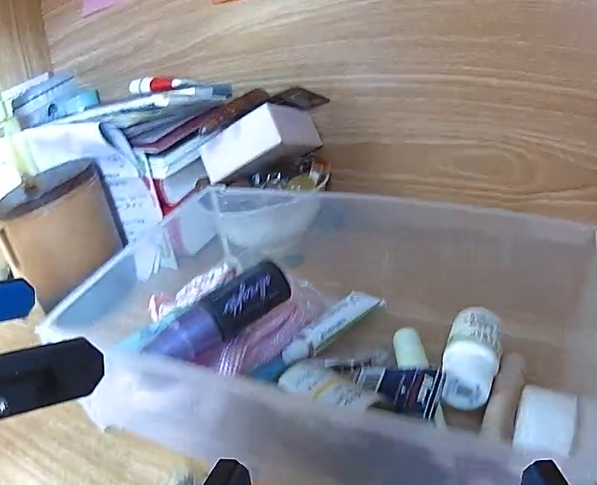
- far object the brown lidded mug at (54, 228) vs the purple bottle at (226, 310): the brown lidded mug
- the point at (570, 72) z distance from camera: 0.283 m
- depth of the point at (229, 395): 0.159 m
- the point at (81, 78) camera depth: 0.500 m
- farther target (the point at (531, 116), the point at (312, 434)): the point at (531, 116)
